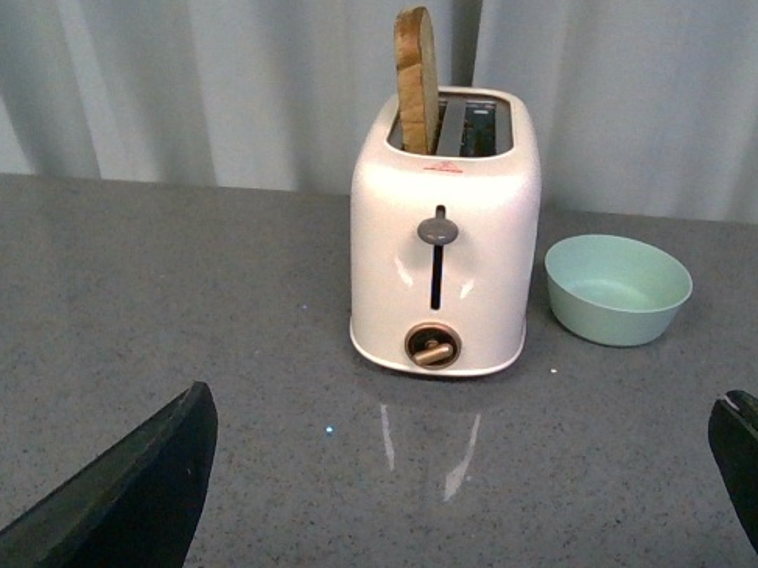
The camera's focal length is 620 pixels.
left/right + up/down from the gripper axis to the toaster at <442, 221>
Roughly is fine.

Right 0.02 m; down 0.08 m.

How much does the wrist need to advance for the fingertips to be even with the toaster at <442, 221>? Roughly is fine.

About 0.26 m.

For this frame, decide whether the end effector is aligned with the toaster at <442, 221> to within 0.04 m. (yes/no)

No.

